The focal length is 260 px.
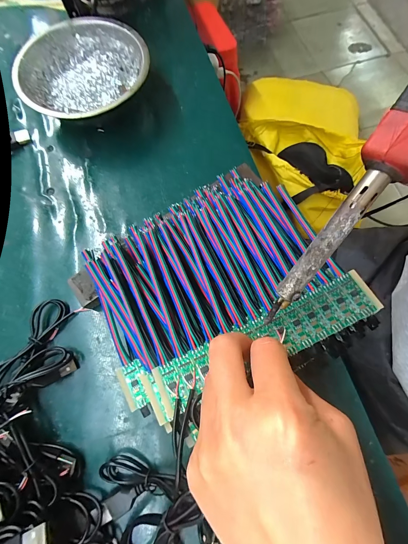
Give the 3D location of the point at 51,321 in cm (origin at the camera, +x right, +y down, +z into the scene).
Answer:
(-13.0, 4.2, 21.9)

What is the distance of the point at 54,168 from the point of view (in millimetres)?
262

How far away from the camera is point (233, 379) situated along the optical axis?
117 mm

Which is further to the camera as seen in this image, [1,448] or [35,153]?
[35,153]

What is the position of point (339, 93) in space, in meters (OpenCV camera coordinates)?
(0.587, -0.770, 1.108)

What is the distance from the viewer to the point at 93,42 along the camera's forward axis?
0.28 meters

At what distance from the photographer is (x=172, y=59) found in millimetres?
302

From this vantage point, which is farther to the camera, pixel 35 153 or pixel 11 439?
pixel 35 153

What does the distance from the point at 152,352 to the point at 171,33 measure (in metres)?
0.38

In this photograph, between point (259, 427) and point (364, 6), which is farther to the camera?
point (364, 6)

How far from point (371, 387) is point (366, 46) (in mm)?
1780

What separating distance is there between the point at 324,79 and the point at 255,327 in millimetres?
1689

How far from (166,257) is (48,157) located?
18.2 cm

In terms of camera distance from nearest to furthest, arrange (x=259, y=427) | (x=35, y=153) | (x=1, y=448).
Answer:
(x=259, y=427) < (x=1, y=448) < (x=35, y=153)

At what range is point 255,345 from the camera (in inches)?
5.35

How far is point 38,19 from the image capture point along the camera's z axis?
334mm

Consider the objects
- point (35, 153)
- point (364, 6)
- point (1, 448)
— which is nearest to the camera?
point (1, 448)

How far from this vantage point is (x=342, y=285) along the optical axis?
0.19 meters

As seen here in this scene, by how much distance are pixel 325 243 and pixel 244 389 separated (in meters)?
0.09

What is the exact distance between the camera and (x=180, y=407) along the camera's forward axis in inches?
6.63

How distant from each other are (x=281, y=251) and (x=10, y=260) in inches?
9.53

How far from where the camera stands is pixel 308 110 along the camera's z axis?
1.11 metres

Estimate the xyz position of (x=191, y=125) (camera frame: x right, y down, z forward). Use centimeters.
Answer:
(-1.3, -15.6, 27.4)
